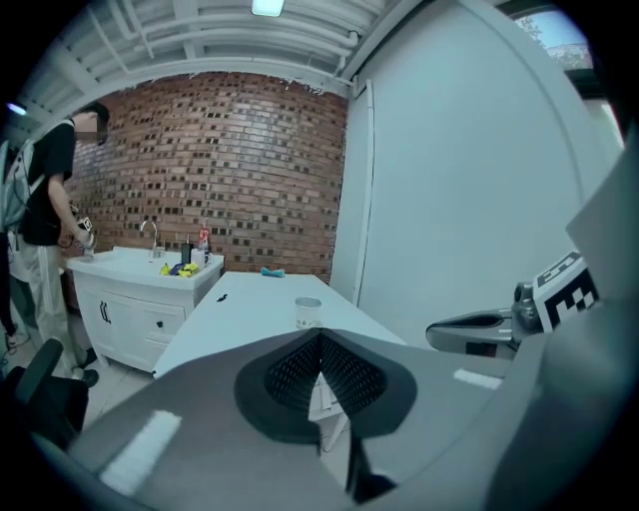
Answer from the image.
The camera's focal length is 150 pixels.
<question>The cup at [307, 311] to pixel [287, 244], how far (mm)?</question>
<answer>~797 millimeters</answer>
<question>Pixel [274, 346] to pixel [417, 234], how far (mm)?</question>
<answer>~656 millimeters</answer>
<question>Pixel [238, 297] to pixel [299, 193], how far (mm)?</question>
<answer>~847 millimeters</answer>
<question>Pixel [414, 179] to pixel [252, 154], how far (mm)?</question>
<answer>~1053 millimeters</answer>
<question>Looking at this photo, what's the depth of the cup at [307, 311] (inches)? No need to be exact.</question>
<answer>~14 inches</answer>
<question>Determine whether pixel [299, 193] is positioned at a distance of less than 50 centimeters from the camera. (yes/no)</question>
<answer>No</answer>
